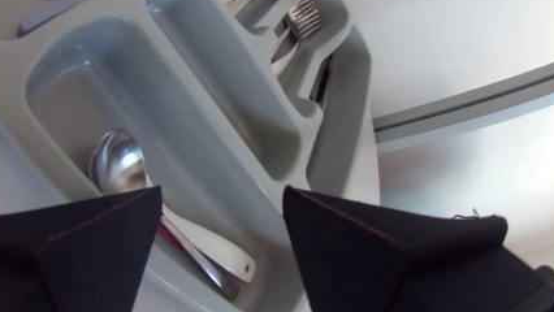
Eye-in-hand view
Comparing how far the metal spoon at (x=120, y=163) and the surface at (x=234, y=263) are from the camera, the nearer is the metal spoon at (x=120, y=163).
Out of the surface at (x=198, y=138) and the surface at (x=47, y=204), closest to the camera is the surface at (x=47, y=204).
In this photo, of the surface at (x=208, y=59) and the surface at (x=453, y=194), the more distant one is the surface at (x=453, y=194).
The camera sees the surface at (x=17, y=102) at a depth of 6.6 cm.
